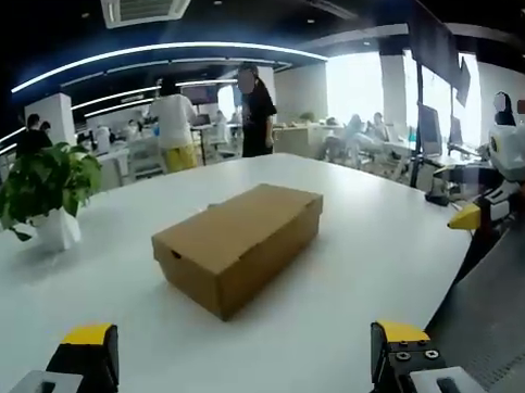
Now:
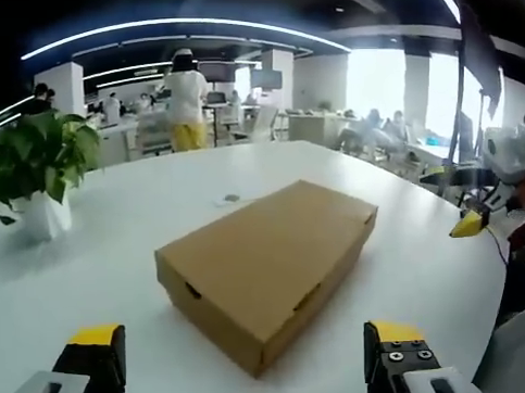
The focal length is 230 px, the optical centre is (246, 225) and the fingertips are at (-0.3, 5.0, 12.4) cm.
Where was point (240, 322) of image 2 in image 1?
[205, 267]
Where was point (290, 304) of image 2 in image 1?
[238, 253]
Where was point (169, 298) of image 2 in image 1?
[162, 273]
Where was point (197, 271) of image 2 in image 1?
[179, 243]
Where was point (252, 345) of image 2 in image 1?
[211, 281]
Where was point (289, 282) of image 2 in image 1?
[240, 243]
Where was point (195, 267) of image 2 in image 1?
[178, 241]
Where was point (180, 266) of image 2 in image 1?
[169, 241]
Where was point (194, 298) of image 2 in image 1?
[176, 259]
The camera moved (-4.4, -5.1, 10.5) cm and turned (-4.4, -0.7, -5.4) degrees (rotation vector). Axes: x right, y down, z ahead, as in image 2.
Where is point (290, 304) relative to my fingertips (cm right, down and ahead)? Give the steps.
Same point in image 1: (238, 253)
Lens distortion: small
With the camera's turn undone = (238, 253) rotated by (4.4, 0.7, 5.4) degrees = (239, 234)
Parallax in y = 234 - 304 = -70 px
Pixels from centre = 234 - 225 = 9 px
Depth = (focal length * move down - pixels from centre * move ahead) / parallax = (230 * (-5.1) - 9 * 10.5) / (-70) = (-1173 - 94.5) / (-70) = -1267.5 / (-70) = 18.1 cm
Right of the camera ≈ 3.7 cm
Down from the camera ≈ 6.6 cm
Offset = (right, down, depth) - fingertips = (3.7, 6.6, 18.1) - (-0.3, 5.0, 12.4) = (4.0, 1.6, 5.7) cm
Between the fingers? no
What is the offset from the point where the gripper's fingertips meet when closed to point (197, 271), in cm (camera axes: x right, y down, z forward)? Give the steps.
Same point in image 1: (179, 243)
Lens distortion: small
With the camera's turn undone = (179, 243) rotated by (4.4, 0.7, 5.4) degrees = (182, 219)
Parallax in y = 219 - 271 = -52 px
Pixels from centre = 219 - 225 = -6 px
Depth = (focal length * move down - pixels from centre * move ahead) / parallax = (230 * (-5.1) - (-6) * 10.5) / (-52) = (-1173 - (-63)) / (-52) = -1110 / (-52) = 21.3 cm
Right of the camera ≈ -4.7 cm
Down from the camera ≈ 4.5 cm
Offset = (right, down, depth) - fingertips = (-4.7, 4.5, 21.3) - (-0.3, 5.0, 12.4) = (-4.4, -0.5, 8.9) cm
Between the fingers? no
